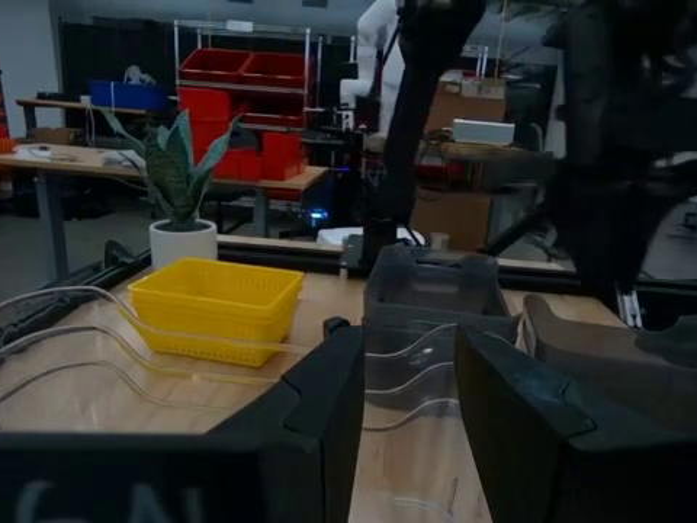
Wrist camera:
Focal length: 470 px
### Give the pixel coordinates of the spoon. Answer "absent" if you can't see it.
absent

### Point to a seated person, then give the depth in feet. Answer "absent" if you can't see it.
absent

